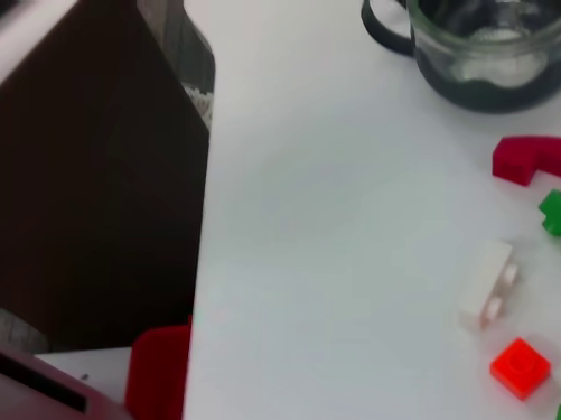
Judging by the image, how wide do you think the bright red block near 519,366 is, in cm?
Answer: Approximately 1.7 cm.
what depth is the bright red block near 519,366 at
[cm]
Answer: Approximately 24.6 cm.
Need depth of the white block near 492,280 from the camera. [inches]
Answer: Approximately 10.1 in.
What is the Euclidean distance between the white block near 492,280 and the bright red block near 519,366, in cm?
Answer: Approximately 3.4 cm.
